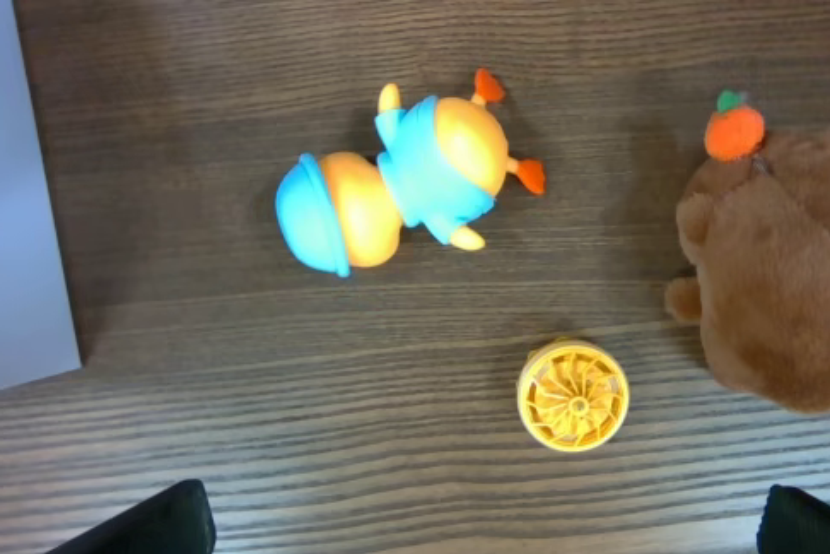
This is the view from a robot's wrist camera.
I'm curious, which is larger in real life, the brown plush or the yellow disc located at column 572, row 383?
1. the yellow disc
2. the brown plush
2
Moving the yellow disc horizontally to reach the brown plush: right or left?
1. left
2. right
2
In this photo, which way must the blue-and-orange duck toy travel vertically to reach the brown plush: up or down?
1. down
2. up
1
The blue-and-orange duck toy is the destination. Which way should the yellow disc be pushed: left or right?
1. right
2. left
2
